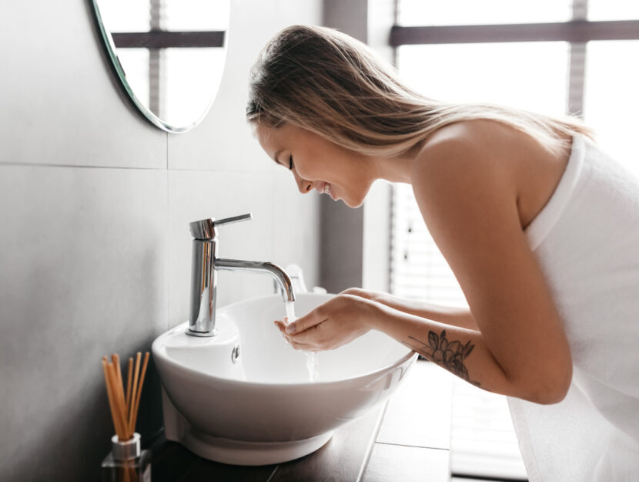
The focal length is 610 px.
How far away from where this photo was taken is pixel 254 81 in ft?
3.51

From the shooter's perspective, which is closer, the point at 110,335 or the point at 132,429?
the point at 132,429

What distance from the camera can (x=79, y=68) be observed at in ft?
2.71

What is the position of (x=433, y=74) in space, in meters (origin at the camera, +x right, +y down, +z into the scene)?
(0.47, -0.68, 2.49)

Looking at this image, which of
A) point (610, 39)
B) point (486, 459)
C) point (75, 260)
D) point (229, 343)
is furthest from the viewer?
point (610, 39)

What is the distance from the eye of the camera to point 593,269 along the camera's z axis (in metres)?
0.86

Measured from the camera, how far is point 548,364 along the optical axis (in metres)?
0.79

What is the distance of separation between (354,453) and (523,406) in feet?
0.97

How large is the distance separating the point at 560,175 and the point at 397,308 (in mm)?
428

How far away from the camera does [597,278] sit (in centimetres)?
86

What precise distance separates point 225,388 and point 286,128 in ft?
1.52

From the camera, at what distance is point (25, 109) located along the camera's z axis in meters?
0.73

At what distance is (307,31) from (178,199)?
1.24ft

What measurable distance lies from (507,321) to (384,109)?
1.26 ft

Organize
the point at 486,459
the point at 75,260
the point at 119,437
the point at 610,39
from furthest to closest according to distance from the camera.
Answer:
the point at 610,39 → the point at 486,459 → the point at 75,260 → the point at 119,437

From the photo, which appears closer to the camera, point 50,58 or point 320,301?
point 50,58

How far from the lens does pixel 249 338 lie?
126cm

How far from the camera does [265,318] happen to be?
51.8 inches

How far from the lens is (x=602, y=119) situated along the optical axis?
236 cm

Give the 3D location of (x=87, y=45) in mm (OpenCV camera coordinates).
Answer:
(-320, -268, 841)

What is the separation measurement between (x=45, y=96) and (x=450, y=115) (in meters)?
0.55

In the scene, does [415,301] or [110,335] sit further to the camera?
[415,301]

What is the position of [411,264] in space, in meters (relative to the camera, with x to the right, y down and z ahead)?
(0.40, 0.10, 2.62)
